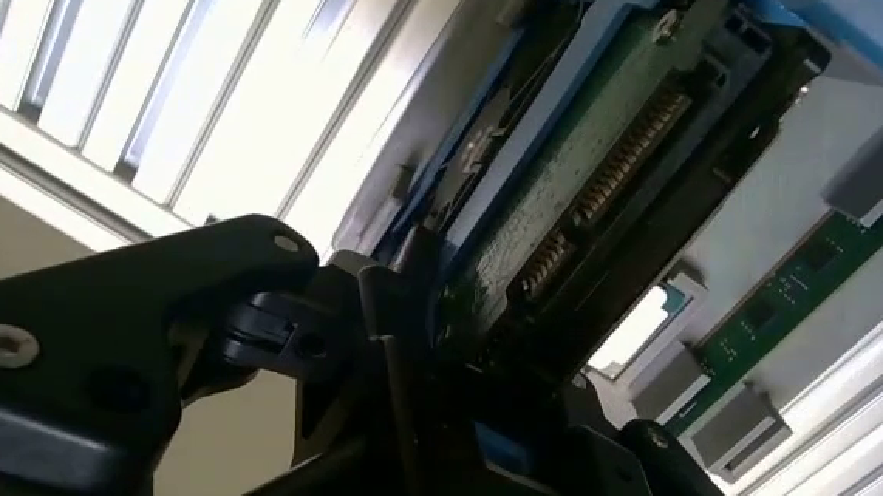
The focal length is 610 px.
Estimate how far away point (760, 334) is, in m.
0.236
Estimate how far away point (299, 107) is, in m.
0.229
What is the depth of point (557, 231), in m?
0.102
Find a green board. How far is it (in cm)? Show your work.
Location: (842, 244)
Edges: (774, 272), (811, 312)
Size in the image = sqrt((811 - 774)^2 + (312 - 272)^2) = 54 px
Physical size ≈ 2.0 cm
Depth = focal length * physical size / size in the image = 610 * 2.0 / 54 = 22.6 cm
